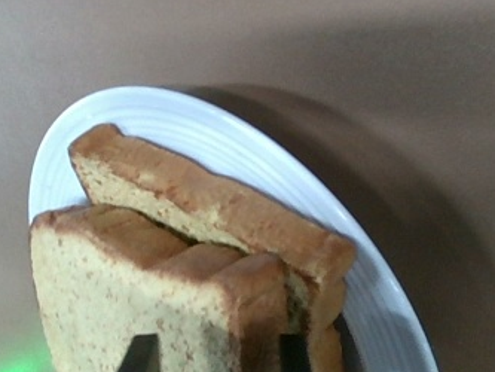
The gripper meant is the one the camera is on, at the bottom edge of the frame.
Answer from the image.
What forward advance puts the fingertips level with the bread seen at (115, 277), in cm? 3 cm
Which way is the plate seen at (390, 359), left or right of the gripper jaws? right
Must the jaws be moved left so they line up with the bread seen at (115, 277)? yes
